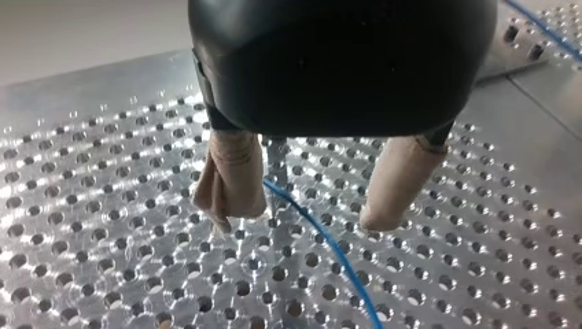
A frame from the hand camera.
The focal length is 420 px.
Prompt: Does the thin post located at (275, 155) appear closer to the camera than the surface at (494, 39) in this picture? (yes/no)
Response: yes

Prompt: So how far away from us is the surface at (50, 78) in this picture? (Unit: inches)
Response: around 12.1 inches

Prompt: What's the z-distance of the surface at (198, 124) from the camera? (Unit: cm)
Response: around 28.6 centimeters

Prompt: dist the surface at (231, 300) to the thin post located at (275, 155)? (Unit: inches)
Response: around 4.0 inches

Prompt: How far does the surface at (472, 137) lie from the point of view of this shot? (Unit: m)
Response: around 0.293 meters

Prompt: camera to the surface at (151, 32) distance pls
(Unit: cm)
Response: around 35.2 centimeters

